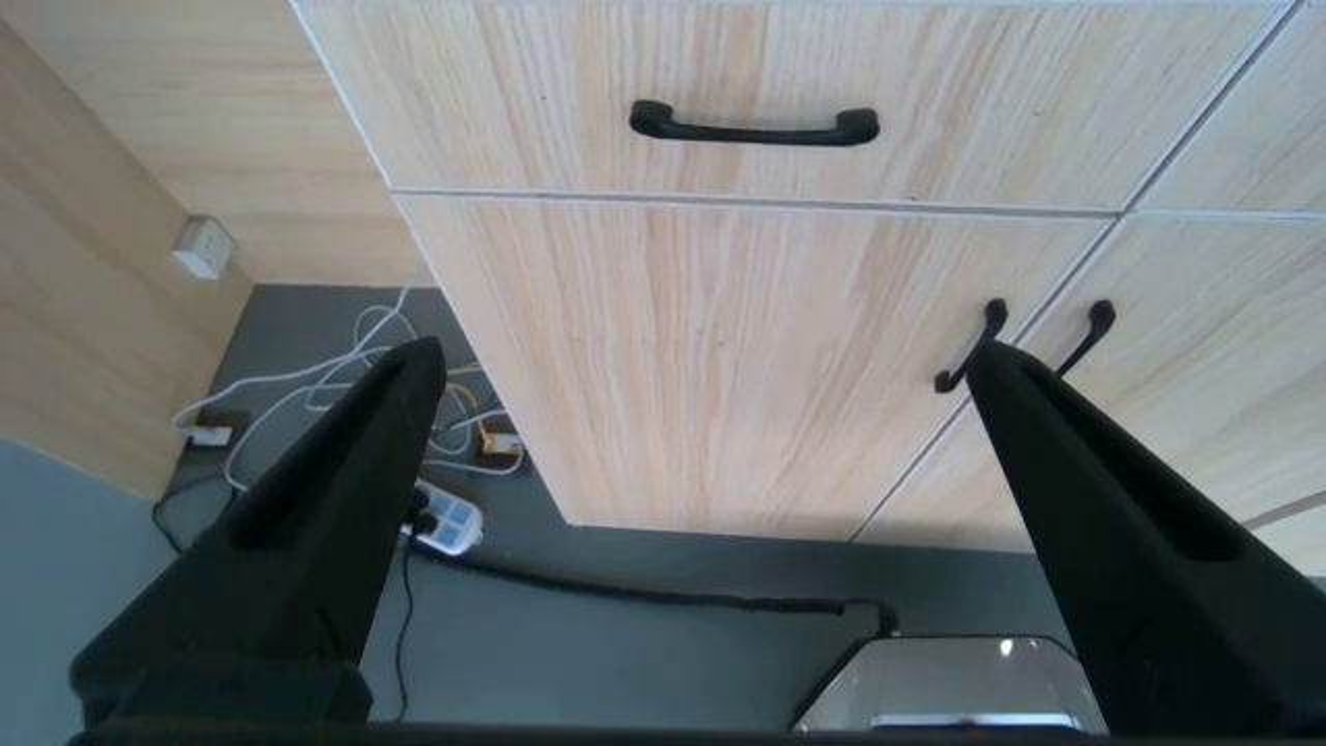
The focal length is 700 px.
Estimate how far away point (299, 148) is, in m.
0.987
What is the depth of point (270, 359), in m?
1.195
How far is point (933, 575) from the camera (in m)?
1.027
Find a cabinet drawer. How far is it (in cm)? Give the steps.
Position in the image: (1032, 100)
Edge pixels: (348, 101), (1200, 104)
Size in pixels = √((1200 − 348)² + (104 − 101)²) = 852 px
True size ≈ 43.4 cm
Depth = focal length × true size / size in pixels = 700 × 43.4 / 852 = 35.7 cm
